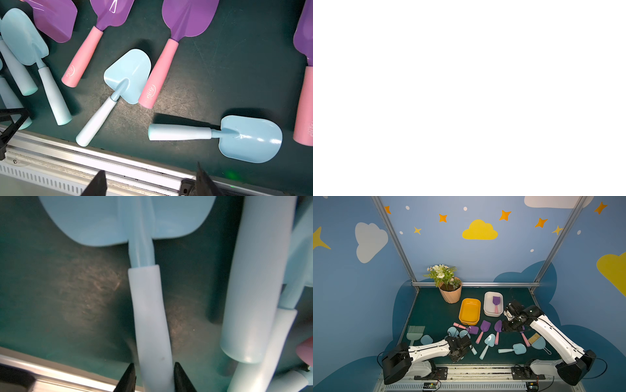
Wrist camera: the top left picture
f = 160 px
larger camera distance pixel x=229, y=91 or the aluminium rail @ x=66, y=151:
the aluminium rail @ x=66, y=151
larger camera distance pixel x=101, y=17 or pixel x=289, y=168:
pixel x=289, y=168
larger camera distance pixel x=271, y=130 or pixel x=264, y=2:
pixel x=271, y=130
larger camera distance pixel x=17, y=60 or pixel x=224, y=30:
pixel x=17, y=60
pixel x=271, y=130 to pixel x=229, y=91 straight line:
0.080 m
